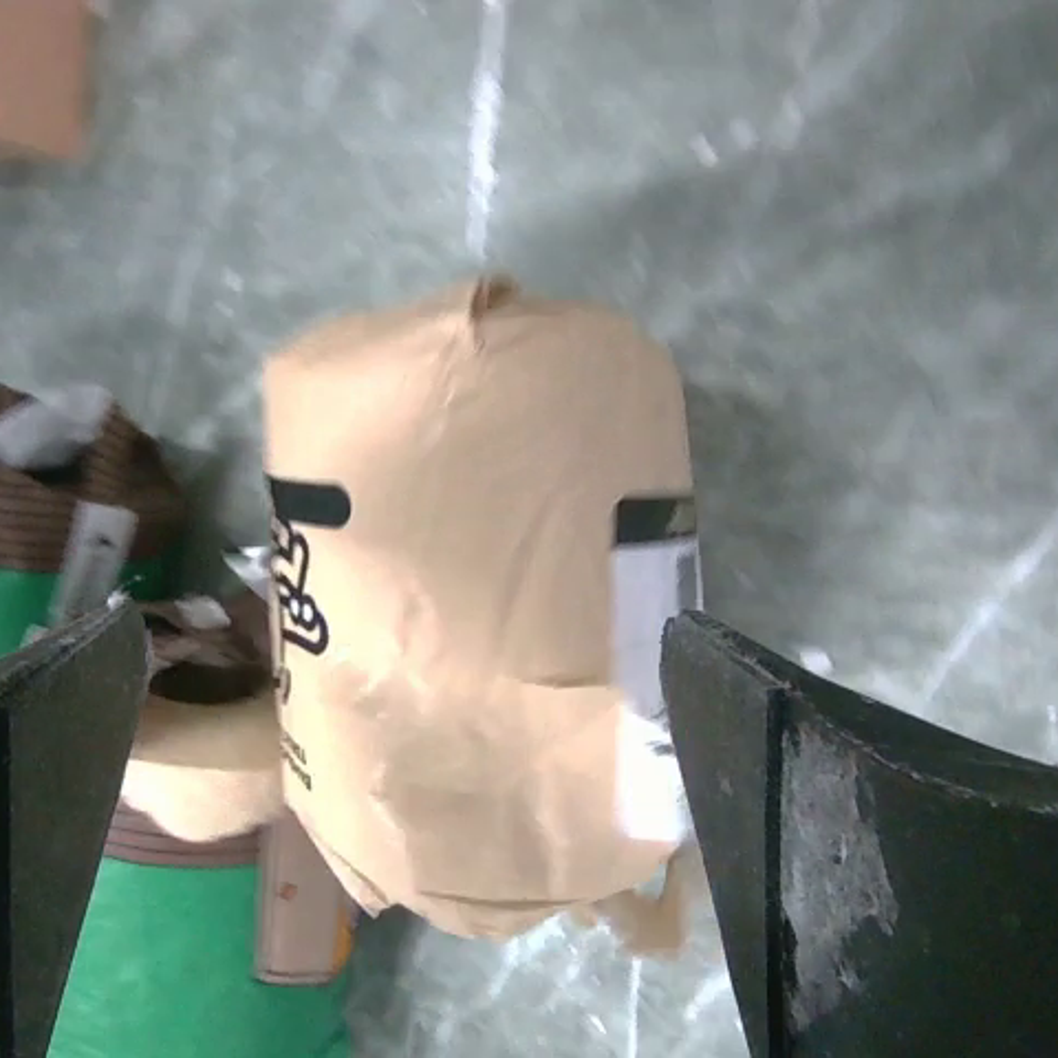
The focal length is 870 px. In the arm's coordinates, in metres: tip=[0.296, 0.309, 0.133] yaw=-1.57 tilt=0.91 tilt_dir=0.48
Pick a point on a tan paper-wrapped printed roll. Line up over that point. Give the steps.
Tan paper-wrapped printed roll: at (477, 457)
Spot straight below the gripper: (486, 597)
Error right in the image ≈ -0.002 m
Error up in the image ≈ 0.028 m
Image right, in the arm's axes = (cos(yaw), sin(yaw)) = (cos(-1.57), sin(-1.57)) = (0.001, -1.000)
Image up, in the arm's axes = (-sin(yaw), cos(yaw)) = (1.000, 0.001)
Move = error right × image right + error up × image up = -0.002 × (0.001, -1.000) + 0.028 × (1.000, 0.001) = (0.028, 0.002) m
Goal = tip + move = (0.296, 0.309) + (0.028, 0.002) = (0.324, 0.311) m
Length of the move = √(0.028² + 0.002²) = 0.028 m
Already lined up (within 0.02 m)? 0.028 ≥ 0.02, so no
